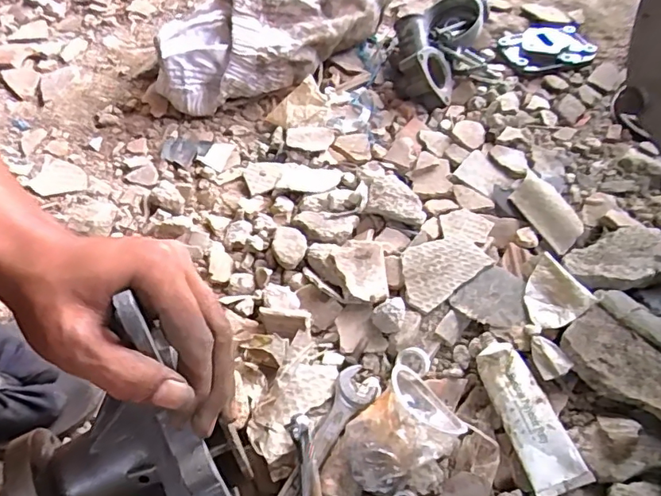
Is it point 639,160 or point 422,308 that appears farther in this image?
point 639,160

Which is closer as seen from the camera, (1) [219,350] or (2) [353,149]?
(1) [219,350]

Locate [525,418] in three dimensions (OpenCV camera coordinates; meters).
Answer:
(0.150, 0.131, 0.394)

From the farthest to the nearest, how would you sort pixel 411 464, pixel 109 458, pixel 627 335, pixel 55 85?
pixel 55 85
pixel 627 335
pixel 411 464
pixel 109 458

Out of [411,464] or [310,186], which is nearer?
[411,464]

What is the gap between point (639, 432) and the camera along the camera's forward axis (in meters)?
0.39

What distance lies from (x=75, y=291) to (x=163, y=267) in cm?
4.0

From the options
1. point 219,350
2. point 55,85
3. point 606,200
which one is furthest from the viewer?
point 55,85

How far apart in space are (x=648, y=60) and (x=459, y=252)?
0.25 metres

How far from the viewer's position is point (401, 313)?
0.44m

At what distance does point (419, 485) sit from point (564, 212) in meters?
0.29

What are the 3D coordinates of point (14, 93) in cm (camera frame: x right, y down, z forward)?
(-37.2, -18.2, 60.1)

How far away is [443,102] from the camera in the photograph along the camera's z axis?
1.981 ft

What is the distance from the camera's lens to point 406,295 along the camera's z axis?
473 millimetres

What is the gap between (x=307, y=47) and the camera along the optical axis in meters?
0.58

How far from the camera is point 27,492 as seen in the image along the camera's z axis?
264 mm

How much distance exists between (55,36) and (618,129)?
0.69m

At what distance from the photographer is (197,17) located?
1.866 feet

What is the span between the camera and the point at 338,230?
50.6 centimetres

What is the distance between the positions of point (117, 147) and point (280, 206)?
0.650ft

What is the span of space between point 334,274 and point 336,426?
0.451ft

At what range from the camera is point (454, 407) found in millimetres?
426

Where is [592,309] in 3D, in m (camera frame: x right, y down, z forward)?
(0.226, 0.053, 0.440)
